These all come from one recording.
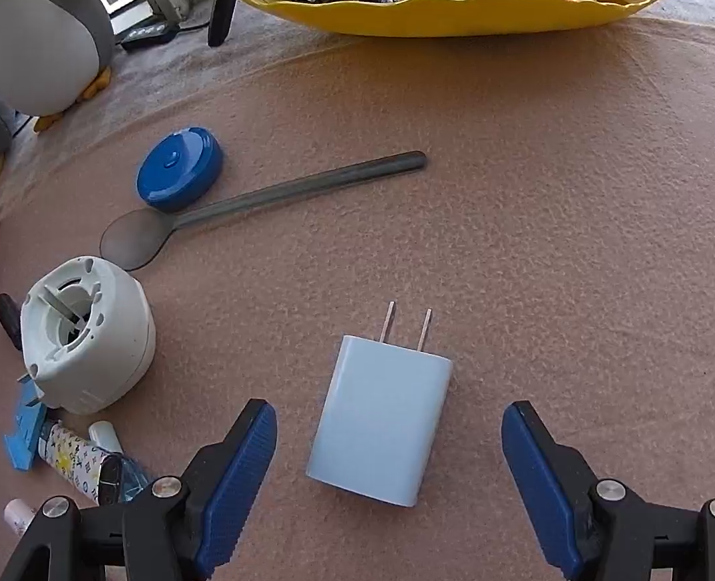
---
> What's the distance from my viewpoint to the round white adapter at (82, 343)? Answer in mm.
124mm
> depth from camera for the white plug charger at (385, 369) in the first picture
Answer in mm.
122mm
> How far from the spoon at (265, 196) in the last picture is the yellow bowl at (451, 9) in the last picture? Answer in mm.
121mm
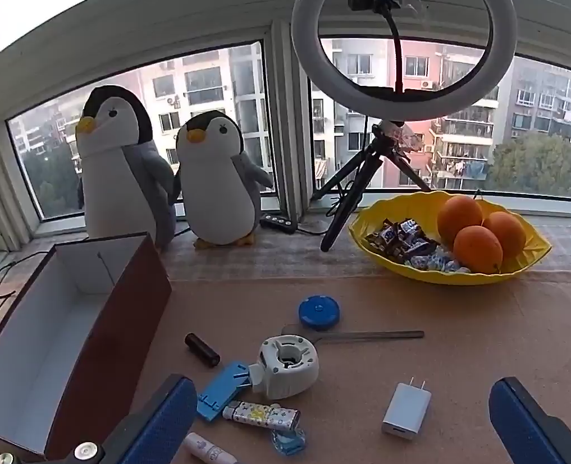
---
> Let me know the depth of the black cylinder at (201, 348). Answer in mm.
379mm
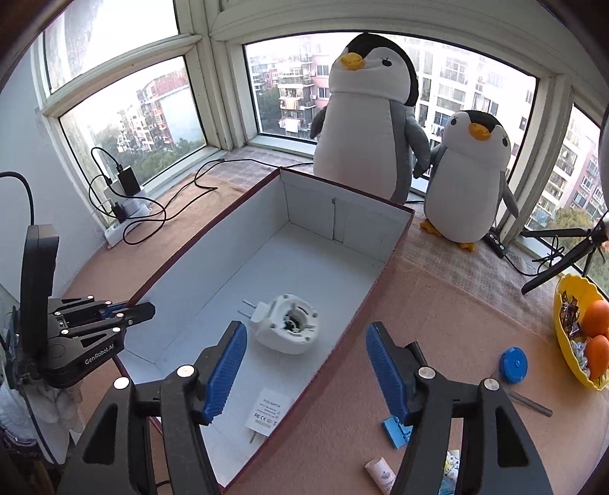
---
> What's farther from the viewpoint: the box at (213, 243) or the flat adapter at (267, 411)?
the box
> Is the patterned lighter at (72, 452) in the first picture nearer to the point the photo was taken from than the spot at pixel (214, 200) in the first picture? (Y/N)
Y
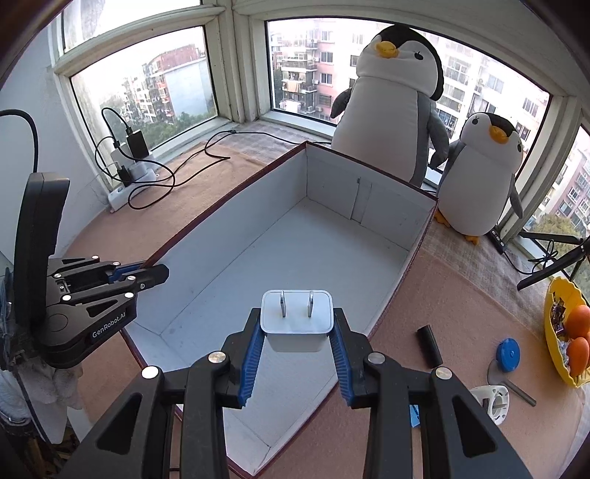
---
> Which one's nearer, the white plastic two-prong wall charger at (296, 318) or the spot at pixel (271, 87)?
the white plastic two-prong wall charger at (296, 318)
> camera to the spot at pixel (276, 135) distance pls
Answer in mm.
505mm
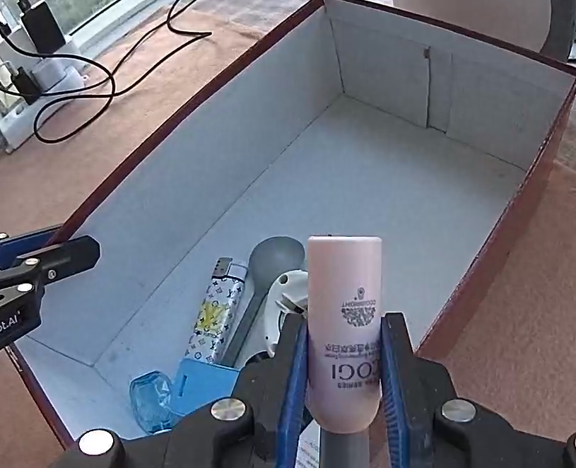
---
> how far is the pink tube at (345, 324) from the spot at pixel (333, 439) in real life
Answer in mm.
34mm
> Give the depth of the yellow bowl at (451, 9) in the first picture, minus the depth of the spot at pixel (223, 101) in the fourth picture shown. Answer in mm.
-365mm
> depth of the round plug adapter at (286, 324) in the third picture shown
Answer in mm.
239mm
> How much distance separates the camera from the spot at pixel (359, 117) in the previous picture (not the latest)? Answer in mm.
303mm
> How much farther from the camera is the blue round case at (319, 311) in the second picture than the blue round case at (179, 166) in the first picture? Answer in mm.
217mm
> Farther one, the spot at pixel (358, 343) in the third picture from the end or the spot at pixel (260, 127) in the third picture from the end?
the spot at pixel (260, 127) in the third picture from the end
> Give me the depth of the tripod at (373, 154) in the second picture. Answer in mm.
487mm
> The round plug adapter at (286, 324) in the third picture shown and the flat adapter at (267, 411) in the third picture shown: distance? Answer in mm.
94mm
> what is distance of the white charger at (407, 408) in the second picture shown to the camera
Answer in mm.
275mm
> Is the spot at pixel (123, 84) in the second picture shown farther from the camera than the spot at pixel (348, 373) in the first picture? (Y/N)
Y
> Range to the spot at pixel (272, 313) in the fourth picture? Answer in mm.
107mm
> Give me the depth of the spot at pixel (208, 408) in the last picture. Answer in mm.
83mm
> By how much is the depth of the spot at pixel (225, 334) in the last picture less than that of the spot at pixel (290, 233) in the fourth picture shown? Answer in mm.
50mm
